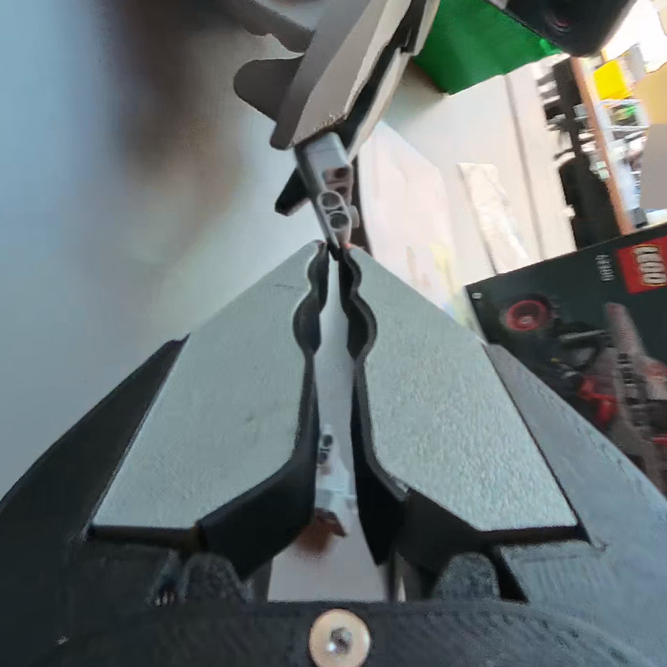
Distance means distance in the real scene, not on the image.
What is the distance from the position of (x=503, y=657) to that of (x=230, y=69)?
0.247 m

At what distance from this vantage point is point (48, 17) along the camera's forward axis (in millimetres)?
163

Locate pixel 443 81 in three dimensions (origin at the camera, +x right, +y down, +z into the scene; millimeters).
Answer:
(99, -232, 439)

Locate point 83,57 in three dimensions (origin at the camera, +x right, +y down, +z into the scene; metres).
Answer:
(-0.088, -0.098, 0.170)

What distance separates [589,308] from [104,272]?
281 millimetres

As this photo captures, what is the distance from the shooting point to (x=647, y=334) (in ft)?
0.965

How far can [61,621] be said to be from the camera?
58 mm

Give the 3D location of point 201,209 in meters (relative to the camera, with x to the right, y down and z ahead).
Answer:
(-0.053, -0.051, 0.198)

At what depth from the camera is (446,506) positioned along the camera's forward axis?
6.9 cm

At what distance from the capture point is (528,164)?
660mm

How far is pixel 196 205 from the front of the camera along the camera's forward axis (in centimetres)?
19.6

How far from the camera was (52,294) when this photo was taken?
14.6 centimetres

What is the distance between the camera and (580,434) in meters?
0.079

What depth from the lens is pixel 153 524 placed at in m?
0.066
